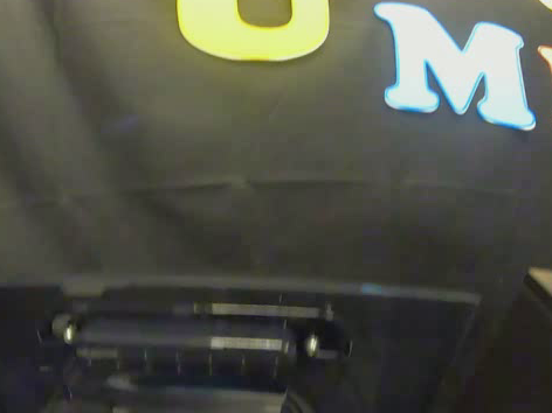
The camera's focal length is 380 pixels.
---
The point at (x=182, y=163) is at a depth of 67.8 cm.
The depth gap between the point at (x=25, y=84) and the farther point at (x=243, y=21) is 12.3 cm.
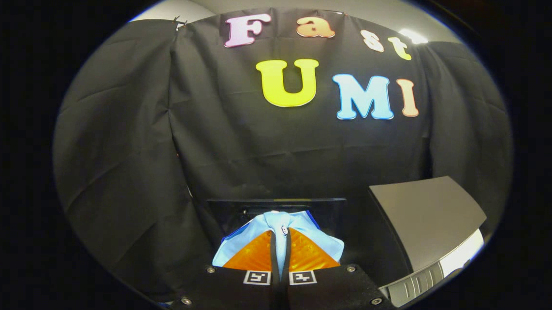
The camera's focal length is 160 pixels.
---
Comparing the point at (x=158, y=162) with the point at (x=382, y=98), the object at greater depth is the point at (x=382, y=98).
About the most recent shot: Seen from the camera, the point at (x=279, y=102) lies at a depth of 78.6 cm.
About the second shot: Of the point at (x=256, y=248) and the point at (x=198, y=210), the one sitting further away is the point at (x=198, y=210).
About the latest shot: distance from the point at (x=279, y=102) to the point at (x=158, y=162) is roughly 68.3 cm
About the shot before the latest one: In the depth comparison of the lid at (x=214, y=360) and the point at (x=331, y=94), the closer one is the lid at (x=214, y=360).
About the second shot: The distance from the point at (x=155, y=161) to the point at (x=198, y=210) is 40.9 cm.
